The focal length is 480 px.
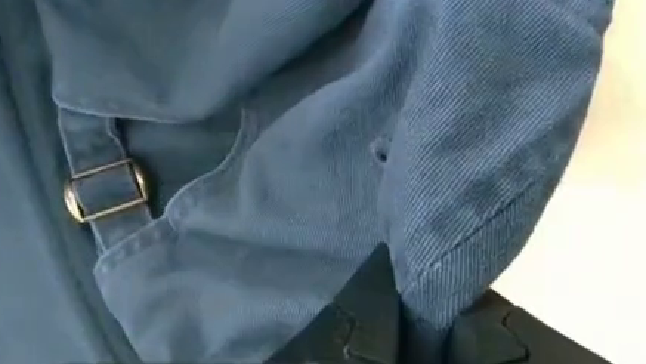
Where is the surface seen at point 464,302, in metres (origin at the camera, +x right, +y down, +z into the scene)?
(0.022, 0.019, 0.072)

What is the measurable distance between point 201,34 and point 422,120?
0.08 meters

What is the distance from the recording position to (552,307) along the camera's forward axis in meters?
0.15

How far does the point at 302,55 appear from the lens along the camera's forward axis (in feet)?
0.43

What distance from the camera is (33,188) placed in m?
0.17

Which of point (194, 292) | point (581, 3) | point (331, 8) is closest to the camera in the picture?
point (581, 3)

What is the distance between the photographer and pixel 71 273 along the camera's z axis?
17.0 centimetres

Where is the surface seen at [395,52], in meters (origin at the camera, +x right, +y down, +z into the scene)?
(0.015, -0.027, 0.101)

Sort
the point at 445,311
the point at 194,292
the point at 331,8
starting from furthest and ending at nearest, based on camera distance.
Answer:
the point at 194,292
the point at 331,8
the point at 445,311

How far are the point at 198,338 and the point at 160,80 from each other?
0.08 meters

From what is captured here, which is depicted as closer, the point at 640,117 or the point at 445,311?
the point at 445,311

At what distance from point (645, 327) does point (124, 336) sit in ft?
0.56

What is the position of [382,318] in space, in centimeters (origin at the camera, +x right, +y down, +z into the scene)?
(0.9, 2.0, 6.8)

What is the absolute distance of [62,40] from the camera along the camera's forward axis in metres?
0.16

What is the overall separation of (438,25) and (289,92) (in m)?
0.06

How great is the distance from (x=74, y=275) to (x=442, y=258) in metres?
0.14

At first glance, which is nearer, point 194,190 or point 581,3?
point 581,3

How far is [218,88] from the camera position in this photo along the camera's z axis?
0.14m

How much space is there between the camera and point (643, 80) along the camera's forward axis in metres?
0.12

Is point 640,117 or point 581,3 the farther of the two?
point 640,117

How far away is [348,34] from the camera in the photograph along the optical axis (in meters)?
0.12

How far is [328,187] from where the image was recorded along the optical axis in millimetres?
119
